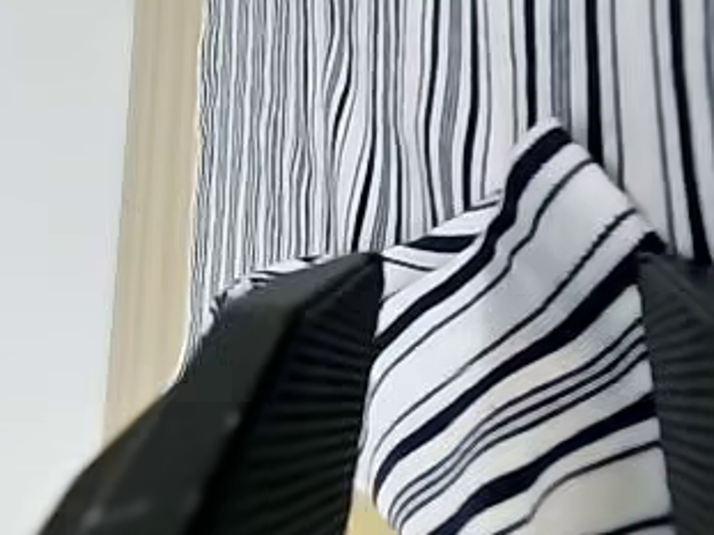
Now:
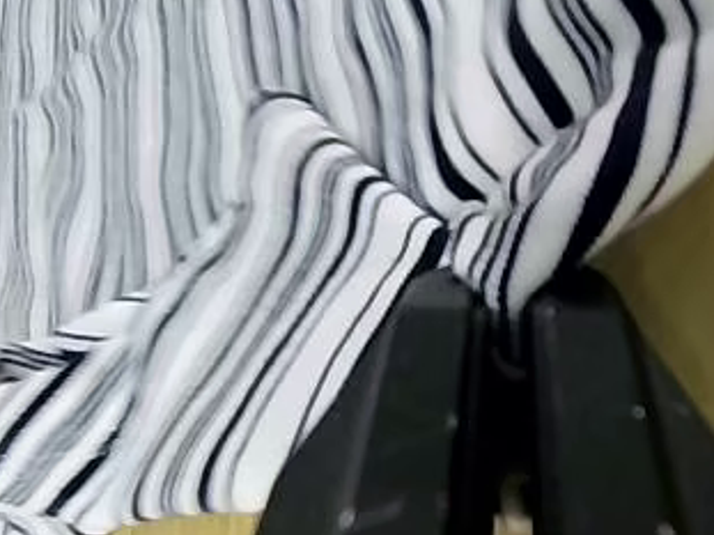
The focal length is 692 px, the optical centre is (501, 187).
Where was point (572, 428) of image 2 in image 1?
on the gripper
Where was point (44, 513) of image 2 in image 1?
hidden
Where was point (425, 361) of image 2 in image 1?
on the gripper
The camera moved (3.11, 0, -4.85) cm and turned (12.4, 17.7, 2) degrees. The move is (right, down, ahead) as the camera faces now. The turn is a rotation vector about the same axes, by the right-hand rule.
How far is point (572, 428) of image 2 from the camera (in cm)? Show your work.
Match in image 1: it moves with the camera, so can't triangulate
Depth ≈ 6.1 cm
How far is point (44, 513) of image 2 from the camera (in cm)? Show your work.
Match in image 1: hidden, so can't triangulate
Depth ≈ 19.8 cm
